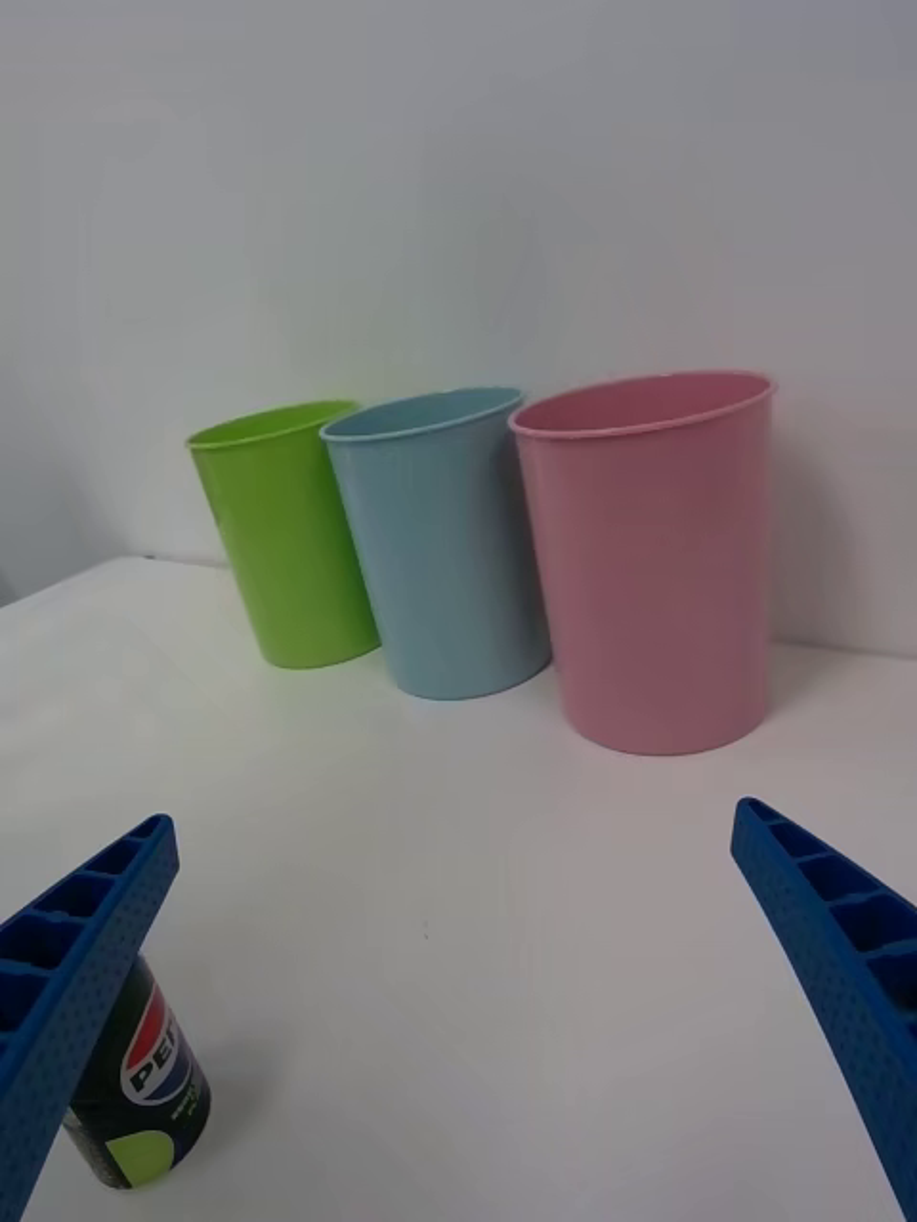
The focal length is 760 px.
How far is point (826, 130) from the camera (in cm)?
43.8
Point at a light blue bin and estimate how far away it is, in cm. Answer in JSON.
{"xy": [438, 510], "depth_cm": 54.5}
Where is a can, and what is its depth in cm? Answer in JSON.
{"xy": [142, 1096], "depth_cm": 29.7}
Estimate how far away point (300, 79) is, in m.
0.634
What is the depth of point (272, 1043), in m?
0.359
